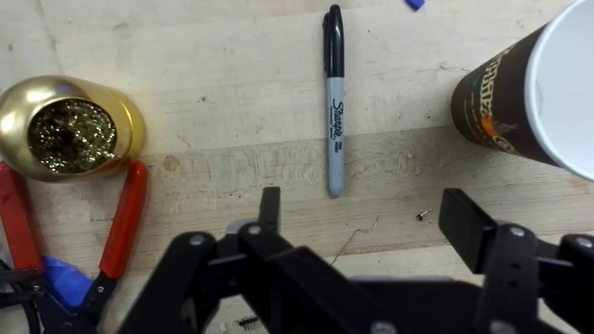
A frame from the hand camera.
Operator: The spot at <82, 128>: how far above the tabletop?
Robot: approx. 52 mm
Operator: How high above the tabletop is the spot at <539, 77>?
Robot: approx. 108 mm
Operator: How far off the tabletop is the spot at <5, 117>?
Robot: approx. 65 mm
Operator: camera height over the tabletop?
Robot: approx. 258 mm
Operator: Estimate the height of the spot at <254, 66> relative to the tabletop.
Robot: approx. 0 mm
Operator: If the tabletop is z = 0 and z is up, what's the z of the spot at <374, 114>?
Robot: approx. 0 mm
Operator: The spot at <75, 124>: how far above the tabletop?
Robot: approx. 54 mm
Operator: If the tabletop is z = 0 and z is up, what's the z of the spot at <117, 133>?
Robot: approx. 39 mm
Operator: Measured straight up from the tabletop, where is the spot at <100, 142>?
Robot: approx. 45 mm
